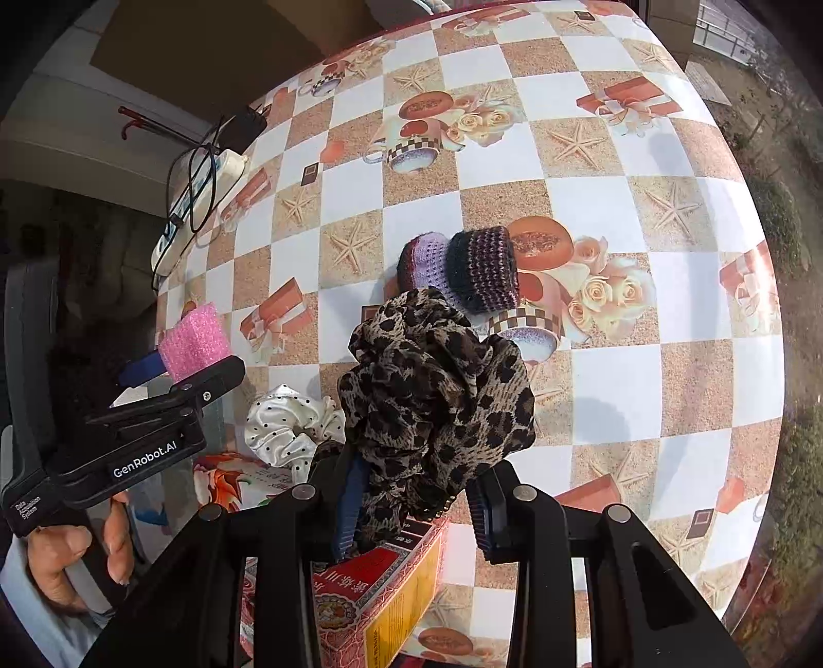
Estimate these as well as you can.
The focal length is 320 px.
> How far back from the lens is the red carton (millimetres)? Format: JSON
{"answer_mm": 121}
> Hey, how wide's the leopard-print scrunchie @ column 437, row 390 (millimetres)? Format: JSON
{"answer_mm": 59}
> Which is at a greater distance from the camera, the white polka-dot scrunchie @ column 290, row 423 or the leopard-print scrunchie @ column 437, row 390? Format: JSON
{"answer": "white polka-dot scrunchie"}
